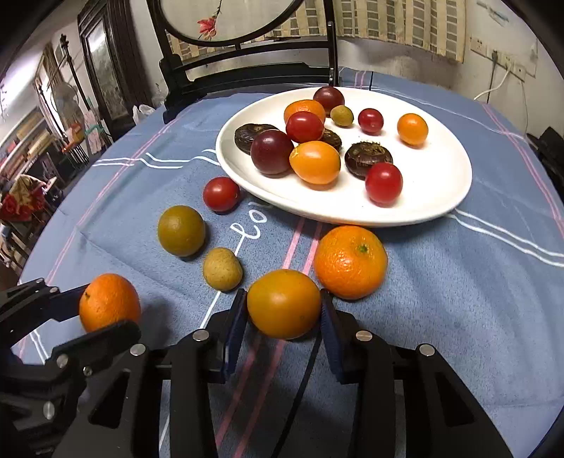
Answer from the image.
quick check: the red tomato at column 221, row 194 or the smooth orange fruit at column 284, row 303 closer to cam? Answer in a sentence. Looking at the red tomato at column 221, row 194 and the smooth orange fruit at column 284, row 303, the camera sits closer to the smooth orange fruit.
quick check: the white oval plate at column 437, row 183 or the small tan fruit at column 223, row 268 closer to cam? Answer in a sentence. Looking at the white oval plate at column 437, row 183 and the small tan fruit at column 223, row 268, the camera sits closer to the small tan fruit.
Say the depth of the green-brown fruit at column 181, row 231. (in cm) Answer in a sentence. The depth of the green-brown fruit at column 181, row 231 is 13.8 cm.
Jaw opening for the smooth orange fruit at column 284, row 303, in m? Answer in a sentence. The real width of the smooth orange fruit at column 284, row 303 is roughly 0.038 m.
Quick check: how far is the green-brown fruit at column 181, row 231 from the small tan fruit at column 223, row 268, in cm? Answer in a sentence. Going straight from the green-brown fruit at column 181, row 231 to the small tan fruit at column 223, row 268 covers 4.3 cm.
